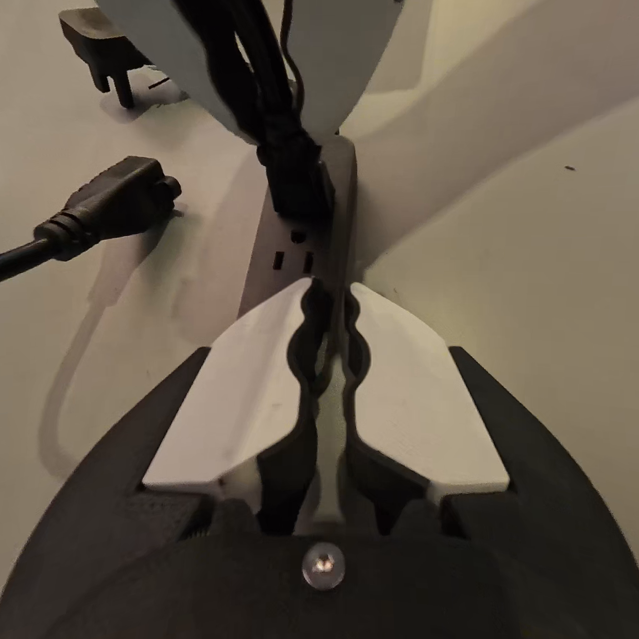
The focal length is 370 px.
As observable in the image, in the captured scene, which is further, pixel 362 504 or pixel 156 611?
pixel 362 504

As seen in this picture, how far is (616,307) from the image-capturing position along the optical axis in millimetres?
148

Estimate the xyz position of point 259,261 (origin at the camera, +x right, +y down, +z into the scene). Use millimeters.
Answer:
(-25, -25, 155)

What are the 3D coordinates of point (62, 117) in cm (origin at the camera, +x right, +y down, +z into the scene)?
(-16.5, -13.1, 24.1)

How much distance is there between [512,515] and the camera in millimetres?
59

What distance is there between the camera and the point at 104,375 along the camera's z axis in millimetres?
176

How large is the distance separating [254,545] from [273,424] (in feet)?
0.081

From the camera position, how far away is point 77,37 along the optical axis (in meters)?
0.193

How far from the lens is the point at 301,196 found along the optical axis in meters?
0.144

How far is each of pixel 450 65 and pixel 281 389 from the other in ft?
0.722

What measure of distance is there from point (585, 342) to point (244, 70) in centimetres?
15.9

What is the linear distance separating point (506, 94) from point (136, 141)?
0.215 metres

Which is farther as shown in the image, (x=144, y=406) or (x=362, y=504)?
(x=362, y=504)

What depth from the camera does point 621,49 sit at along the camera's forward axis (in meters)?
0.189

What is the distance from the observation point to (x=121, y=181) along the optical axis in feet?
0.555

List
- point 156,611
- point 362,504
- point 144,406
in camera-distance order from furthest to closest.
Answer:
point 362,504 → point 144,406 → point 156,611

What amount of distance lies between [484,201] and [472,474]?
0.487ft

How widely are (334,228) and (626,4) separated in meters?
0.226

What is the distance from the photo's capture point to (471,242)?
0.550 feet

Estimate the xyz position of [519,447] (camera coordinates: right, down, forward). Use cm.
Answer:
(3.8, 2.4, 6.9)

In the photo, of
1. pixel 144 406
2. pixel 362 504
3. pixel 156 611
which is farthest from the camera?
pixel 362 504

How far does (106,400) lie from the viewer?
17.2 centimetres
